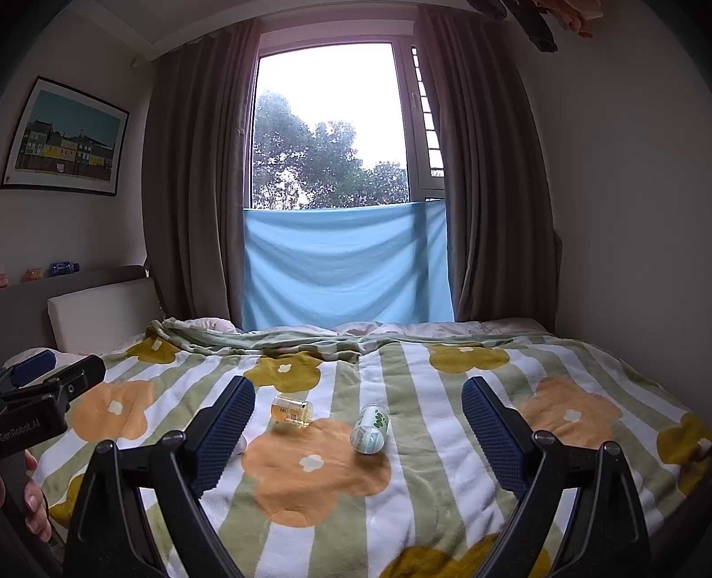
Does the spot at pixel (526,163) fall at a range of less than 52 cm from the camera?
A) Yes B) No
B
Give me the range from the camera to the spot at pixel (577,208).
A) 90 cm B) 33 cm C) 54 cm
A
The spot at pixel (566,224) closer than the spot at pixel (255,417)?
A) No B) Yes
A
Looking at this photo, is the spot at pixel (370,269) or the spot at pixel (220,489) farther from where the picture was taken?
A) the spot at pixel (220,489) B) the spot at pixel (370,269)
B
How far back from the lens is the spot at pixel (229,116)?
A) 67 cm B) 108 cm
B
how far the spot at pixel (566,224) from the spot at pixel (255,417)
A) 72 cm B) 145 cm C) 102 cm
B
